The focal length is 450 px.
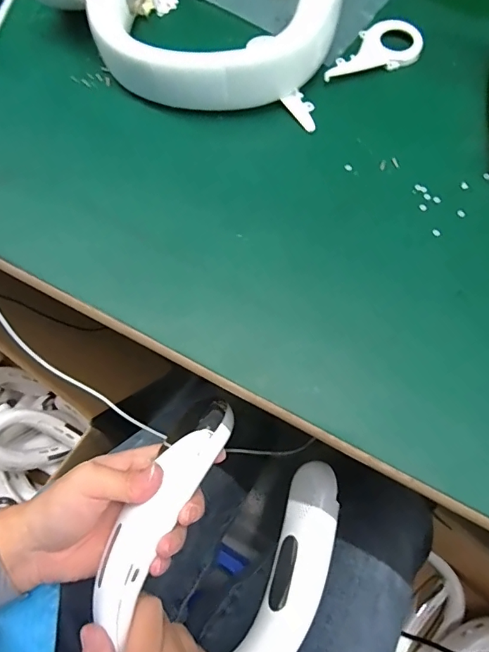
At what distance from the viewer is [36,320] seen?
64.3 cm

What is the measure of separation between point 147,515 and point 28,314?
0.428 meters

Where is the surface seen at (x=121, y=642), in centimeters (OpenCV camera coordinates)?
(-7.8, 20.1, 28.4)

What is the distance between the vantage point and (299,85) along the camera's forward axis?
1.128ft

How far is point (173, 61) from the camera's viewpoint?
1.008ft

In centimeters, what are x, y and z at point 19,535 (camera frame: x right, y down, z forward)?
(-15.4, 14.3, 30.6)

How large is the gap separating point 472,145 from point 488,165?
0.020m

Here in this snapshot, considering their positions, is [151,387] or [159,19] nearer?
[159,19]

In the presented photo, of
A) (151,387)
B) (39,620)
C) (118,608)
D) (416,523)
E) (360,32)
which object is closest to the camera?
(118,608)

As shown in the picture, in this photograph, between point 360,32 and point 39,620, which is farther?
point 360,32

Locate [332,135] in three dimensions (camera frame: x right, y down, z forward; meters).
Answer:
(0.066, -0.143, 0.336)

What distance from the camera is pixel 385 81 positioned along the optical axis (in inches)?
14.07

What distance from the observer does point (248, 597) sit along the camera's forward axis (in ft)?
1.381

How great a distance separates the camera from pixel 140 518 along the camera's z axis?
12.23 inches

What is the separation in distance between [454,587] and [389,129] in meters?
0.887

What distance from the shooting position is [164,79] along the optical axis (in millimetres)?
318

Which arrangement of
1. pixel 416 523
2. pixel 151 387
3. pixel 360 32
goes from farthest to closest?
pixel 151 387
pixel 416 523
pixel 360 32

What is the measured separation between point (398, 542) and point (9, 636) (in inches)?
13.86

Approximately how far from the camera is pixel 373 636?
0.401 m

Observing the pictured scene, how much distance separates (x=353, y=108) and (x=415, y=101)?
5.0cm

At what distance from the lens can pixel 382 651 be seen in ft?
1.322

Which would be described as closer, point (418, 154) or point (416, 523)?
point (418, 154)

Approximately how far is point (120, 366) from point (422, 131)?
0.553m
